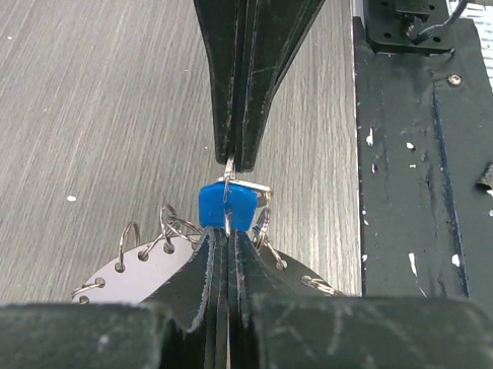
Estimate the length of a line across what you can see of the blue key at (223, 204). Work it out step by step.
Physical size ≈ 2.1 cm
Edge pixels: (199, 202), (256, 209)
Size in pixels = √((256 - 199)² + (209 - 202)²) = 57 px
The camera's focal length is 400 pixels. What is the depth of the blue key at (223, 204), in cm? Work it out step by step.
Depth = focal length × physical size / size in pixels = 400 × 2.1 / 57 = 14.7 cm
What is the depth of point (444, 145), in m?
0.280
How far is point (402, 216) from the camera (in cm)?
25.8
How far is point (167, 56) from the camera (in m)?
0.324
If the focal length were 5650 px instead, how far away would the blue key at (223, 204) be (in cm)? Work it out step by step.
Depth = focal length × physical size / size in pixels = 5650 × 2.1 / 57 = 208.2 cm
